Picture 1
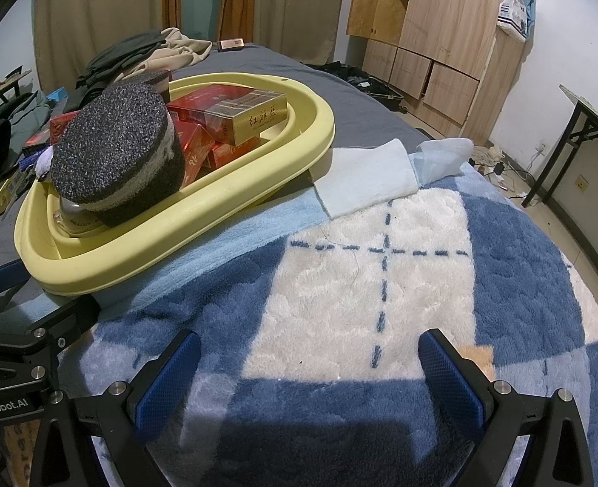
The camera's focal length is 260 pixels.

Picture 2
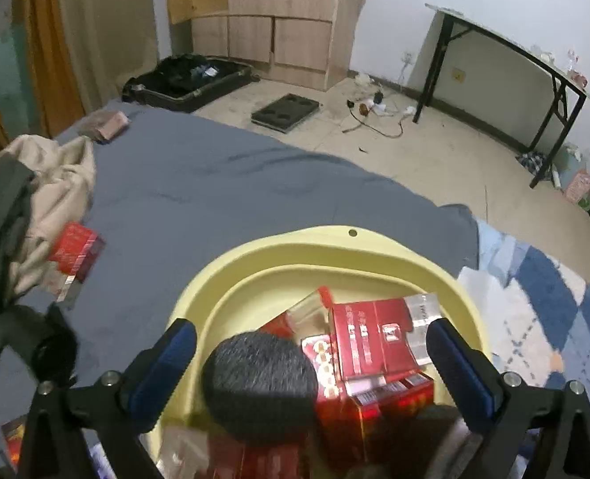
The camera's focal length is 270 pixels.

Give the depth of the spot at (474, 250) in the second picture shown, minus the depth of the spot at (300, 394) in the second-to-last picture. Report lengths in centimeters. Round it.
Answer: 17
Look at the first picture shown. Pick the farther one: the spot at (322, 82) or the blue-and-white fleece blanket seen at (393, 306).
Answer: spot at (322, 82)
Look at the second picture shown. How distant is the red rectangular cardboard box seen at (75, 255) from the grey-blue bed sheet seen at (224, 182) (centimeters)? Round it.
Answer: 19
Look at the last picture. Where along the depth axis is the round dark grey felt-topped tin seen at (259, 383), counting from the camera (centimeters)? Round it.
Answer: 13
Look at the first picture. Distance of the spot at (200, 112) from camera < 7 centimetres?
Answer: Nope.
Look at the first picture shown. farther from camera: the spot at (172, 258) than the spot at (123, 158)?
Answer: Yep.
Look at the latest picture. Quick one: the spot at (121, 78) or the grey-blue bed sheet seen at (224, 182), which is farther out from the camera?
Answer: spot at (121, 78)
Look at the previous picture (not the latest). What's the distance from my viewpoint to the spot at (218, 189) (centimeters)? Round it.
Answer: 12
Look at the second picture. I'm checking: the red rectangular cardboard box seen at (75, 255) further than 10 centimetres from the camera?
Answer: Yep.
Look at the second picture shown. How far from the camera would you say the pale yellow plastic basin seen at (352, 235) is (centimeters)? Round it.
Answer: 24
